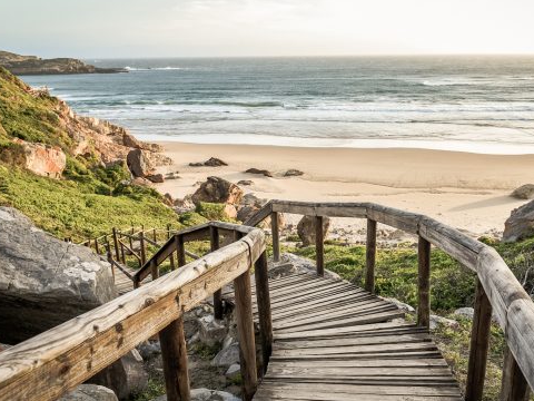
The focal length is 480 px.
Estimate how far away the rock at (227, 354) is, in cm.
545.7
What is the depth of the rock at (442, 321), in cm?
587.1
